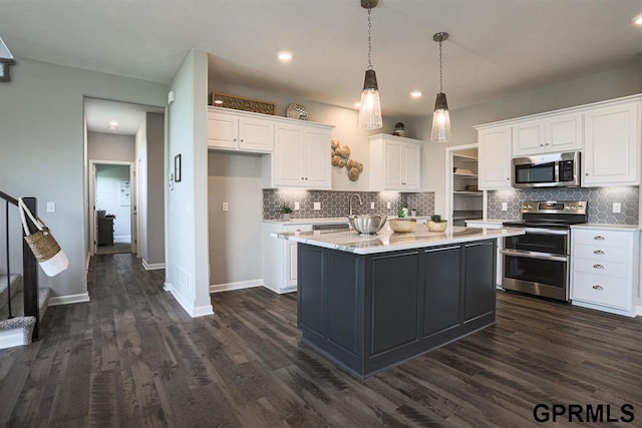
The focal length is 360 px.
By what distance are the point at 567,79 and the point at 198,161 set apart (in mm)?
4493

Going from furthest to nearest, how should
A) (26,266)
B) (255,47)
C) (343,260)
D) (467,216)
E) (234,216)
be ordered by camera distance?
(467,216) > (234,216) > (255,47) > (26,266) > (343,260)

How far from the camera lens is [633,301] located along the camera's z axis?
3641mm

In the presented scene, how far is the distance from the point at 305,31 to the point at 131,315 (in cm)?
327

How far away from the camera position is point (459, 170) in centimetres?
647

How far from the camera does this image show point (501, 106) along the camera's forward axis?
5.22 m

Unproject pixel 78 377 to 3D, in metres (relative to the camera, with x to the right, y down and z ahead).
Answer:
(-1.61, 1.09, 2.39)

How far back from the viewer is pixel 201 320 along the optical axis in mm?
3543

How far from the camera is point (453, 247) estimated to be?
9.52 feet

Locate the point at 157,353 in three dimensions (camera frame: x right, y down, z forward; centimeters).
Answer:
(-126, 108, 278)

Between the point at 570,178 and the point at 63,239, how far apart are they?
5.86 metres

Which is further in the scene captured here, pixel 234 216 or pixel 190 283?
pixel 234 216

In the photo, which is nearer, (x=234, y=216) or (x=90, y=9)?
(x=90, y=9)

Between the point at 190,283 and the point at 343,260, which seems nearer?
the point at 343,260

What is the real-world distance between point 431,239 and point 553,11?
2098 mm

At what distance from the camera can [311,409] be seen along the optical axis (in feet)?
6.64

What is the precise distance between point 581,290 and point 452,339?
2.00m

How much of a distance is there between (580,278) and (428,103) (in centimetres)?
311

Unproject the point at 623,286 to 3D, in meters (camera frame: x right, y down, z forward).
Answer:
(3.05, 0.73, 3.64)

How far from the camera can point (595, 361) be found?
103 inches

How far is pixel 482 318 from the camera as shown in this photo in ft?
10.7

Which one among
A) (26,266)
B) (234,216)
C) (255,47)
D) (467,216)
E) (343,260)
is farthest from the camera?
(467,216)

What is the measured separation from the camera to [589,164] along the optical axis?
401 cm
